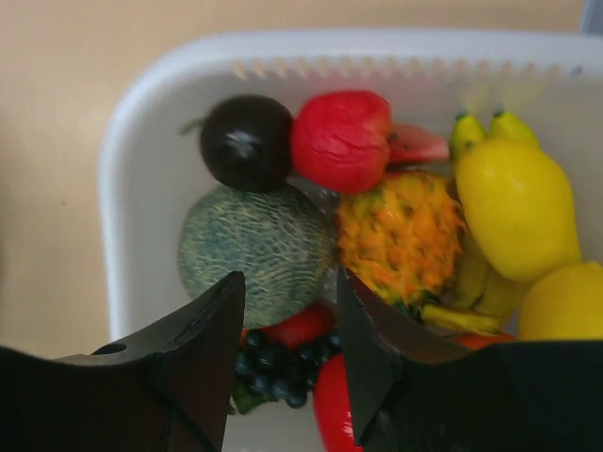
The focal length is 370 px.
Q: Which way does the orange pineapple at (399, 228) travel if it's shoved inward, toward the photo's middle, left or right?
a) left
b) right
A: a
Q: If the yellow fruit at (513, 190) were shoved to the right across the picture, would it head toward the edge or the middle?
a) the middle
b) the edge
A: b
Q: Pick the item nearer the photo's right edge: the netted melon at (268, 235) or the yellow fruit at (513, 190)?
a) the yellow fruit
b) the netted melon
A: a
Q: After releasing the netted melon at (268, 235), which way in the camera image should the wrist move to get to the orange pineapple at (399, 228), left or right?
a) left
b) right
A: b
